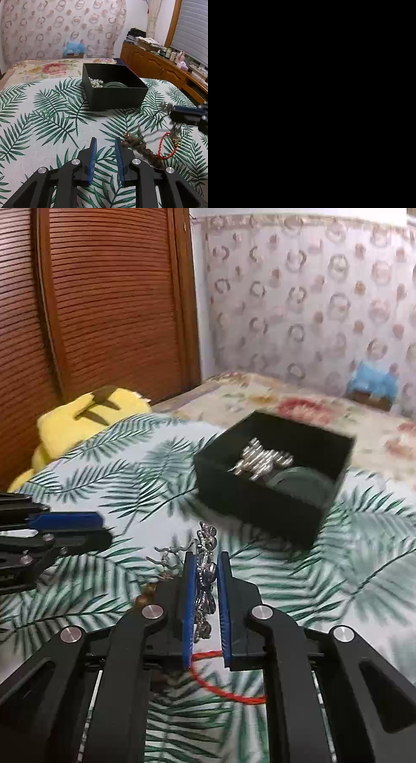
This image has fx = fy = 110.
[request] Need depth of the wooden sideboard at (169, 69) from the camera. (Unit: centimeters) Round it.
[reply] around 124 cm
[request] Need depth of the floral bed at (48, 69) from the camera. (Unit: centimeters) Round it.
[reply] around 98 cm
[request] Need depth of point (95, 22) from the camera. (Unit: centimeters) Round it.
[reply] around 161 cm
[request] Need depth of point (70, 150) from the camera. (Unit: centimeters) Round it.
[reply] around 15 cm
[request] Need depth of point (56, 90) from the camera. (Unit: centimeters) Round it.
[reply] around 26 cm
